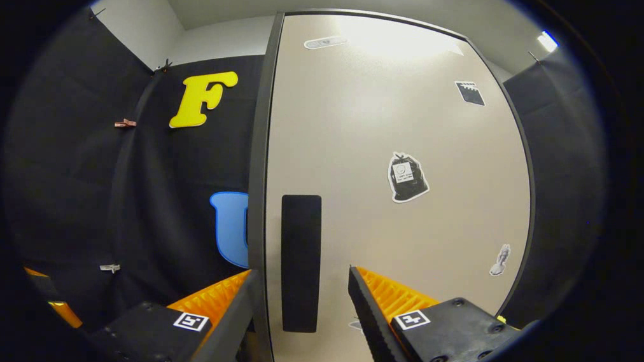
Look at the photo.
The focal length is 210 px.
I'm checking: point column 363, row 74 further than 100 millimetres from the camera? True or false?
true
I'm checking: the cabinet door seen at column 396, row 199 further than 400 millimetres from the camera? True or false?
false
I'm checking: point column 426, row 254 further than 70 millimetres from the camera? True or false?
true
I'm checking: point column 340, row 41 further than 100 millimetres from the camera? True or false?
true
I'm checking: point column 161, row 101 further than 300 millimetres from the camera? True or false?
true
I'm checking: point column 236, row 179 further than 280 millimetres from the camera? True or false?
true
